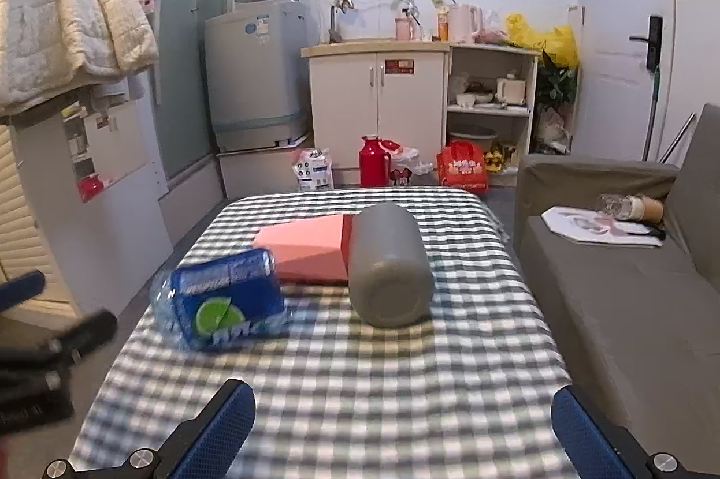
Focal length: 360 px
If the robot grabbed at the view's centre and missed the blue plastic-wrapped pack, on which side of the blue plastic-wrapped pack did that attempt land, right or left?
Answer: Right
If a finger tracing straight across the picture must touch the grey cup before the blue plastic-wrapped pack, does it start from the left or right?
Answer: Right
